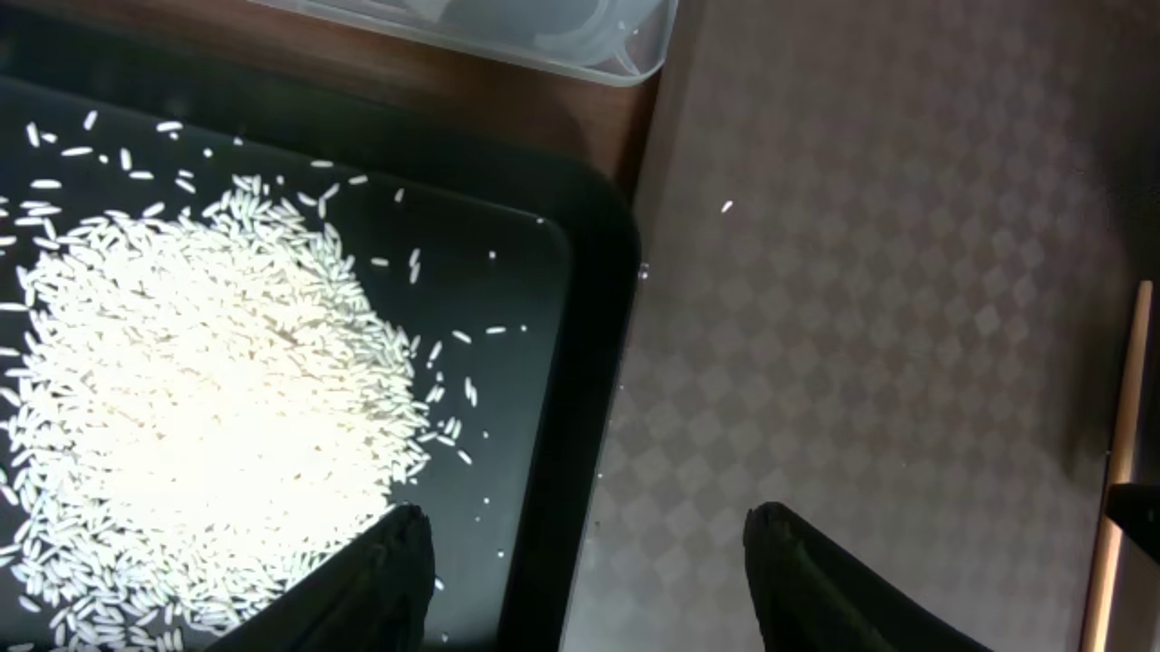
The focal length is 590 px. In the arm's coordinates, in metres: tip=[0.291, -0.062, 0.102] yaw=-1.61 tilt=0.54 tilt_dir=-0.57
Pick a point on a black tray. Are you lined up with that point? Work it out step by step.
Black tray: at (517, 201)
Going straight down, the gripper lands at: (488, 424)
Offset right in the image ≈ 0.008 m
Offset up in the image ≈ 0.075 m
Image right, in the arm's axes = (cos(yaw), sin(yaw)) = (cos(-1.61), sin(-1.61)) = (-0.039, -0.999)
Image up, in the arm's axes = (-sin(yaw), cos(yaw)) = (0.999, -0.039)
Move = offset right × image right + offset up × image up = 0.008 × (-0.039, -0.999) + 0.075 × (0.999, -0.039) = (0.075, -0.011) m
New position = tip + move = (0.291, -0.062) + (0.075, -0.011) = (0.366, -0.073) m
Length of the move = √(0.075² + (-0.011)²) = 0.076 m
Lined up (within 0.02 m)? 0.076 ≥ 0.02, so no
